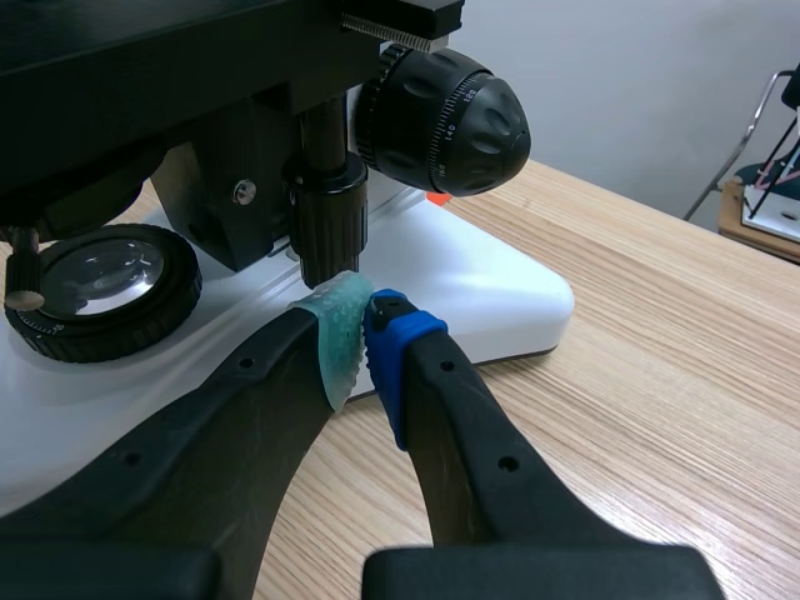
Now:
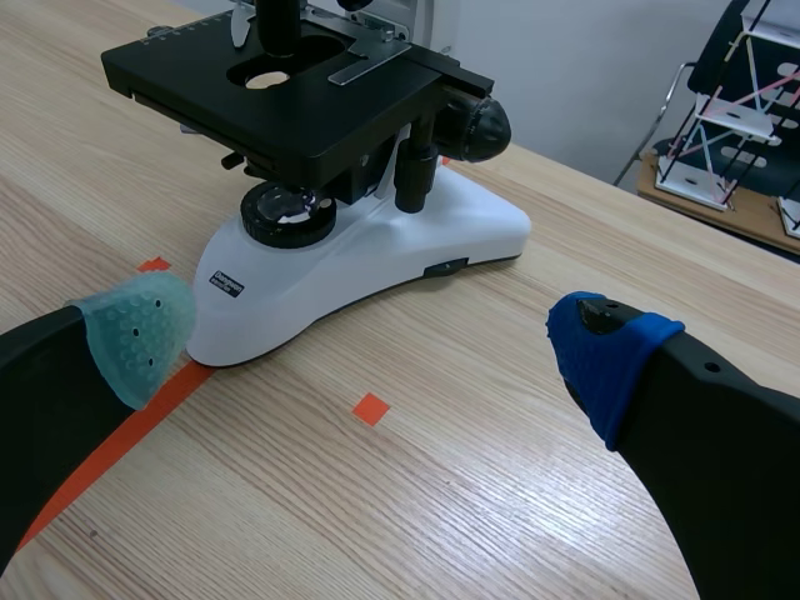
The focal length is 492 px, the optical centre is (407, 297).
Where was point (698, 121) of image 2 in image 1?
[799, 142]
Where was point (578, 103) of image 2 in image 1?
[640, 125]
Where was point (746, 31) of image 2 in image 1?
out of view
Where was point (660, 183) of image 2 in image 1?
[748, 218]
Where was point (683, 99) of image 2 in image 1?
[776, 116]
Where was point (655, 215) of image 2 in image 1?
[777, 275]
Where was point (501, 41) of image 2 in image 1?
[550, 58]
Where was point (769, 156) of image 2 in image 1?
out of view
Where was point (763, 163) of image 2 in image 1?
out of view
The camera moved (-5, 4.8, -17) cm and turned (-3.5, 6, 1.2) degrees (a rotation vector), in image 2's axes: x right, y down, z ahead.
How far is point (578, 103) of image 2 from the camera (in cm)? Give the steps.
In image 1: (640, 125)
Lens distortion: small
Corrected for the turn = (640, 125) rotated by (3.5, -6, -1.2) degrees = (580, 94)
Parallax in y = 94 - 103 = -9 px, too small to triangulate
Depth ≈ 135.1 cm
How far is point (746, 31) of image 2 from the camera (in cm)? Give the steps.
In image 1: out of view, so can't triangulate
Depth ≈ 95.0 cm
